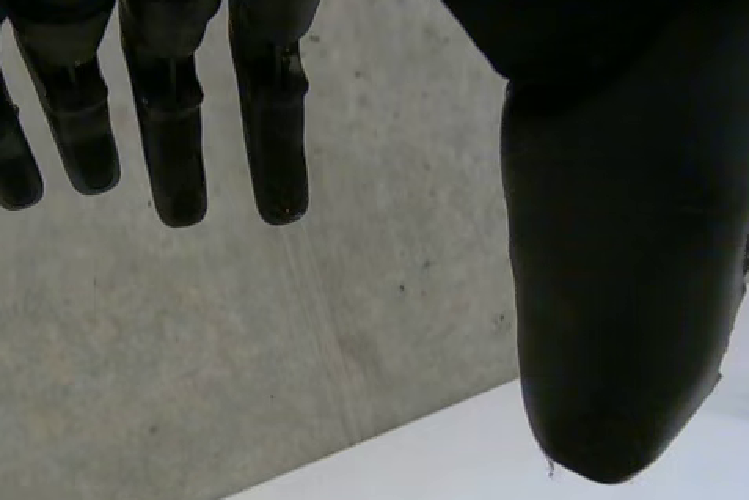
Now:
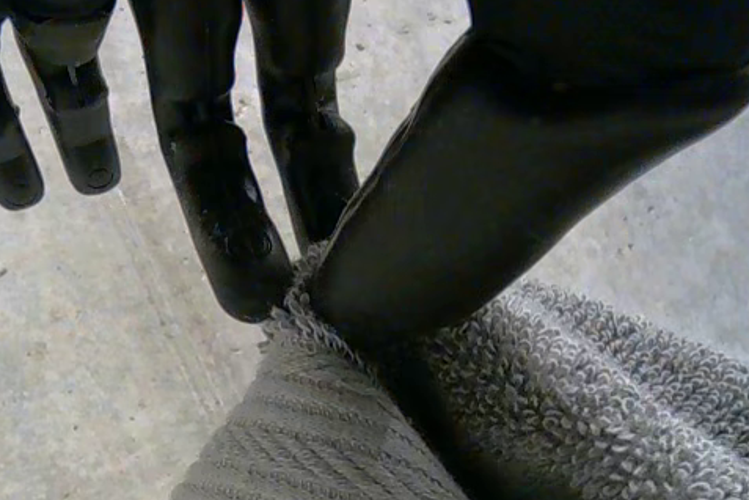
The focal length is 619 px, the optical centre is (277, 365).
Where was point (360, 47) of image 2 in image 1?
out of view
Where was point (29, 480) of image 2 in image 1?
[99, 248]
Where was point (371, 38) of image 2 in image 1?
out of view
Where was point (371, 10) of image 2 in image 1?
out of view
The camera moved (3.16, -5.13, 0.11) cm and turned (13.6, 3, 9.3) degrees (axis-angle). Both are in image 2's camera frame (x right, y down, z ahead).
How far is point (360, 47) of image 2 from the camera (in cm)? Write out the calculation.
Match in image 1: out of view, so can't triangulate
Depth ≈ 78.1 cm
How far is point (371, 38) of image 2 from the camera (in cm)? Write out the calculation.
Match in image 1: out of view, so can't triangulate
Depth ≈ 78.4 cm
